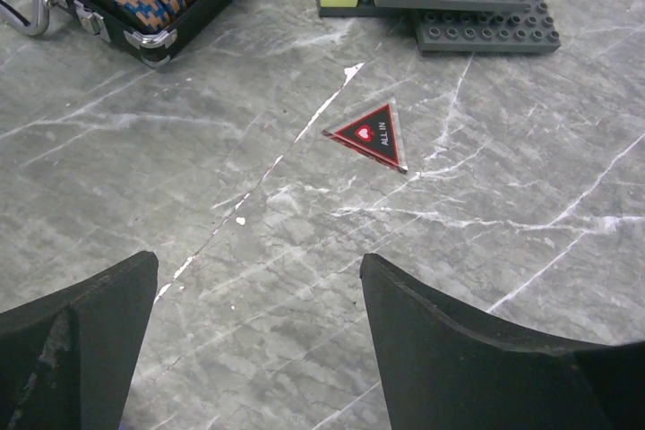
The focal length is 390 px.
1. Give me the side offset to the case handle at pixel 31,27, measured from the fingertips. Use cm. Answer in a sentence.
The left-right offset of the case handle at pixel 31,27 with respect to the end effector is 18.9 centimetres to the left.
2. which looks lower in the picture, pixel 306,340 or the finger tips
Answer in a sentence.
In the picture, pixel 306,340 appears lower than the finger tips.
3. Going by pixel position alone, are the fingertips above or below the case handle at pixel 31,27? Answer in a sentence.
In the camera image, the fingertips are below the case handle at pixel 31,27.
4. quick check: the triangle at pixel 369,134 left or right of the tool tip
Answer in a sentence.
To grasp the triangle at pixel 369,134, the jaws have to slide right.
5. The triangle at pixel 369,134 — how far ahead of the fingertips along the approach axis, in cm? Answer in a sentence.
The fingertips would come level with the triangle at pixel 369,134 after a forward move of 16.3 centimetres.
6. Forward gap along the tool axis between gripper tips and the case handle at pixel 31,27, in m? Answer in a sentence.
The axial distance from the jaws to the case handle at pixel 31,27 is 0.231 metres.
